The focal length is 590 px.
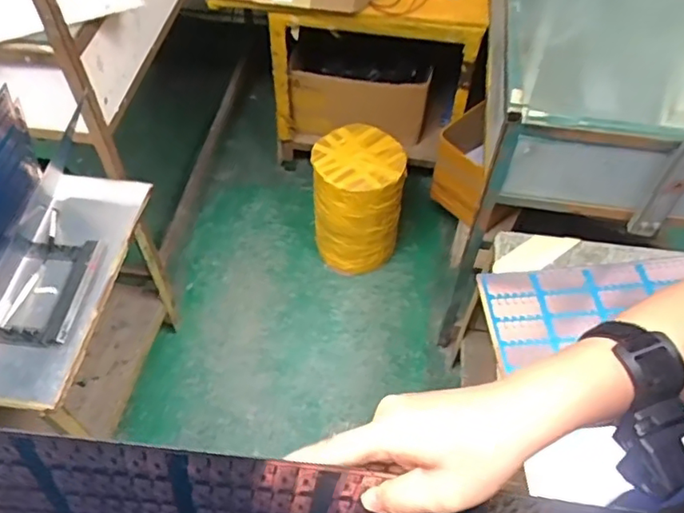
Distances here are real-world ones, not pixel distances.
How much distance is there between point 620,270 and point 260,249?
0.910 metres

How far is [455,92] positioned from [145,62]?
0.786 m

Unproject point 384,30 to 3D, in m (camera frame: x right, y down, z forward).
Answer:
(0.101, -0.538, 1.404)

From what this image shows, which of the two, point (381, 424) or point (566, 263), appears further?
point (566, 263)

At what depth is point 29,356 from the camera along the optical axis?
0.874 m

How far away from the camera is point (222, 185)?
1714mm

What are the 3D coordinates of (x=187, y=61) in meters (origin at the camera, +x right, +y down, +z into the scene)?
(-0.447, -0.564, 1.681)

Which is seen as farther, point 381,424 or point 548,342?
point 548,342

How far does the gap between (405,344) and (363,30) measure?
76.6 cm

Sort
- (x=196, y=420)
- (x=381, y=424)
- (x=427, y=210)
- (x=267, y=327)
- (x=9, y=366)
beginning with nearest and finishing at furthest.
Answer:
(x=381, y=424) → (x=9, y=366) → (x=196, y=420) → (x=267, y=327) → (x=427, y=210)

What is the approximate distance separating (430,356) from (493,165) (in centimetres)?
59.8

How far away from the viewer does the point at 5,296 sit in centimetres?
94.7

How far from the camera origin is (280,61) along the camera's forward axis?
56.53 inches

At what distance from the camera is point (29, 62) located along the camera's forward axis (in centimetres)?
89.8

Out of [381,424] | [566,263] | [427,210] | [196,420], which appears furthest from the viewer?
[427,210]

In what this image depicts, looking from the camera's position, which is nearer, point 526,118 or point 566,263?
point 526,118

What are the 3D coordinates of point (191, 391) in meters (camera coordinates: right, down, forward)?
(-0.347, 0.310, 1.341)

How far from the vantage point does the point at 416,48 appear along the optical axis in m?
1.464

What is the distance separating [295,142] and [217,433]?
2.728 ft

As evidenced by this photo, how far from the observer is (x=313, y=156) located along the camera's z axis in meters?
1.360

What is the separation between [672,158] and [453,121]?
0.784 m

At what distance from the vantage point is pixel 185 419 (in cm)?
128.6

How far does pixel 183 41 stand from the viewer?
164.7 cm
